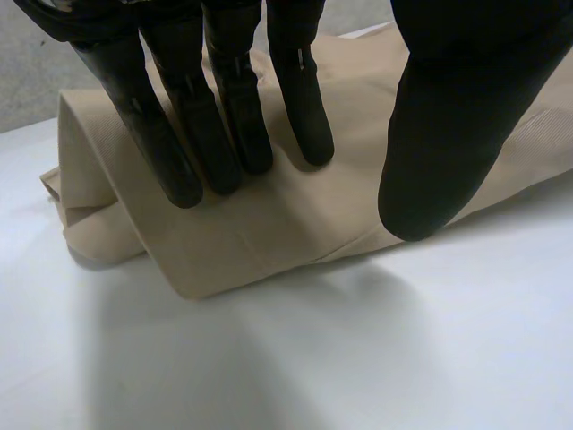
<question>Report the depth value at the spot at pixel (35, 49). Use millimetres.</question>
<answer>501 millimetres</answer>
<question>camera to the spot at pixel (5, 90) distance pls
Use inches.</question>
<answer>20 inches</answer>
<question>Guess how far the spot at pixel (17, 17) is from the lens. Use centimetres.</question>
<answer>48 centimetres</answer>
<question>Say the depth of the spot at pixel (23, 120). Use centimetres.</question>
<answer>52 centimetres</answer>
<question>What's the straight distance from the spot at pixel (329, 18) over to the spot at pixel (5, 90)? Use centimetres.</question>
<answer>60 centimetres</answer>
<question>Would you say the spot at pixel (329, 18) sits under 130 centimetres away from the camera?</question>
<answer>yes</answer>
